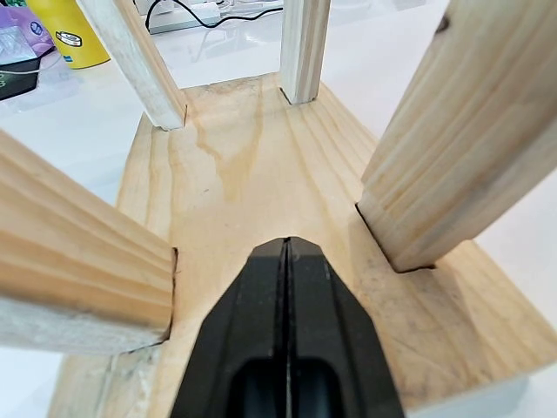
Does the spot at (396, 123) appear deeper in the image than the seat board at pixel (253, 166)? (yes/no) No.
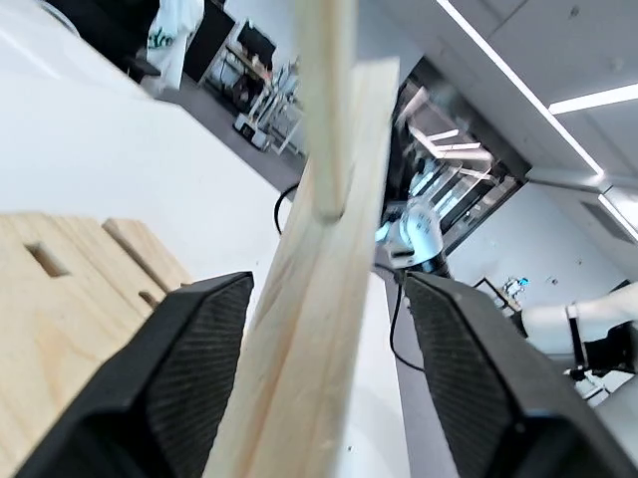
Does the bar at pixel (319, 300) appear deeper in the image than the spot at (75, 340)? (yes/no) No.
